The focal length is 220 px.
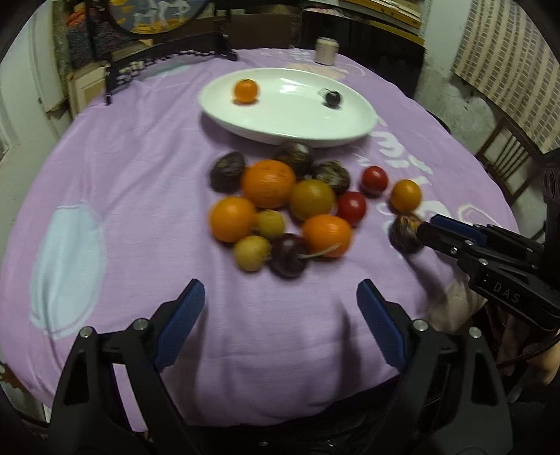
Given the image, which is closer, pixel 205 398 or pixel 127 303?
pixel 205 398

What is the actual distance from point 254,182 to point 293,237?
2.27 inches

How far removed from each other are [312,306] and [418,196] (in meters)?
0.152

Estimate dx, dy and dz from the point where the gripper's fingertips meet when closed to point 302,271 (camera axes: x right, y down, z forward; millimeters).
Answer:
(15, -1, 15)

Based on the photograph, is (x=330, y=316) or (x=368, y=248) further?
(x=368, y=248)

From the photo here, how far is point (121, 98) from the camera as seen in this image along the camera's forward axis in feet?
1.146

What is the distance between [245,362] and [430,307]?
15.4 cm

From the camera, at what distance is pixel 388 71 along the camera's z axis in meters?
1.224

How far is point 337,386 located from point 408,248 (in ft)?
0.427

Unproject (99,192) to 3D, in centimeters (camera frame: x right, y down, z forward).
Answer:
(-21.0, -3.4, 18.2)

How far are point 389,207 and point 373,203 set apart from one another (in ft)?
0.063

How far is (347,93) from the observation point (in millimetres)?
318

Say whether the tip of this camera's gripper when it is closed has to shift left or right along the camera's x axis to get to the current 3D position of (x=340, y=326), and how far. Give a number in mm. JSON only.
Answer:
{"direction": "right", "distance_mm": 42}

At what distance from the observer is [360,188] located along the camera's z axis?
217mm

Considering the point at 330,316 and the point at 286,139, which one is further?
the point at 286,139

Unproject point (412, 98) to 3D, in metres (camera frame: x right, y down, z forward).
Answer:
(1.060, -0.993, 1.272)

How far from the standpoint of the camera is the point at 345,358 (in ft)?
0.392

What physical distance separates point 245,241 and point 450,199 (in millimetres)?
271

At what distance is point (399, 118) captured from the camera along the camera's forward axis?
13.32 inches

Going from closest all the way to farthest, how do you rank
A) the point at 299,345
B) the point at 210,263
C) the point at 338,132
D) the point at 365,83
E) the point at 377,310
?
the point at 377,310, the point at 299,345, the point at 210,263, the point at 338,132, the point at 365,83

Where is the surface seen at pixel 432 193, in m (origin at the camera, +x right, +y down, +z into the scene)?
(0.197, -0.038, 0.227)

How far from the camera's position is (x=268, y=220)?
0.537ft

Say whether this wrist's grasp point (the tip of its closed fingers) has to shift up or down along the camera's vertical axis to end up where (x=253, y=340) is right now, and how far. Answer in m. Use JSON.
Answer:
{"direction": "down", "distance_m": 0.042}

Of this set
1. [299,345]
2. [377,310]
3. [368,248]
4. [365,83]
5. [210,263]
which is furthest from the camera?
[365,83]

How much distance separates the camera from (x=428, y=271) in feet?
0.527

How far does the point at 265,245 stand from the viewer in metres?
0.151

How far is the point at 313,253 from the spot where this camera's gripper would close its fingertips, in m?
0.033
